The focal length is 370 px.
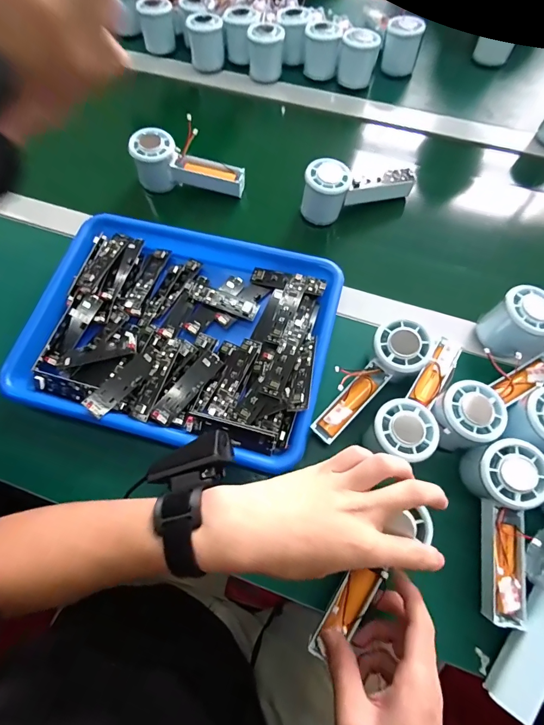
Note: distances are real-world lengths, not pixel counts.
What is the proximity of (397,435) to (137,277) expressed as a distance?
0.350 metres

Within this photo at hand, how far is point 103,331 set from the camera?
16.88 inches

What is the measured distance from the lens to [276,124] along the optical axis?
0.697 meters

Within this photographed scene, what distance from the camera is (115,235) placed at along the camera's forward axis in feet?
1.562

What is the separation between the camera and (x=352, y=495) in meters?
0.269

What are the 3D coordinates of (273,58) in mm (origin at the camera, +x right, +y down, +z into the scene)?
(3, -490, 596)

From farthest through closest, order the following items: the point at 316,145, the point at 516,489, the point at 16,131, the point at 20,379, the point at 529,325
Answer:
the point at 316,145 > the point at 20,379 > the point at 529,325 > the point at 516,489 > the point at 16,131

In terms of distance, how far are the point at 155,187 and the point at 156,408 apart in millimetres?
335

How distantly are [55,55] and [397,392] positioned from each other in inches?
14.56

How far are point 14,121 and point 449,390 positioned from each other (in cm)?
37.6

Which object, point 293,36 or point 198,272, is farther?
point 293,36

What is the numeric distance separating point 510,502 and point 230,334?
31.3 centimetres

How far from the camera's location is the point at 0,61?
17.7cm

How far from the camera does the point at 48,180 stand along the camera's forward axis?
2.176 ft

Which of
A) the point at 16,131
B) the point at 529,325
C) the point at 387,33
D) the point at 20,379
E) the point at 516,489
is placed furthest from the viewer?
the point at 387,33

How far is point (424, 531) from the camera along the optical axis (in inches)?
11.76

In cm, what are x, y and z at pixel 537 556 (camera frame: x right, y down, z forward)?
(23.8, 17.4, 33.2)

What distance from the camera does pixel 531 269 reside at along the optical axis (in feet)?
3.902

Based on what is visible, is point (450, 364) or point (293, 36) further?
point (293, 36)

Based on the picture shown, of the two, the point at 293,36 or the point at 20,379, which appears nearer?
the point at 20,379

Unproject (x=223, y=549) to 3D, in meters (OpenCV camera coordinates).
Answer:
(-0.032, 0.124, 0.245)

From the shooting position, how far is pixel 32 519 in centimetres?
28.7

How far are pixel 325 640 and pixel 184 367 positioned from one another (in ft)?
0.916
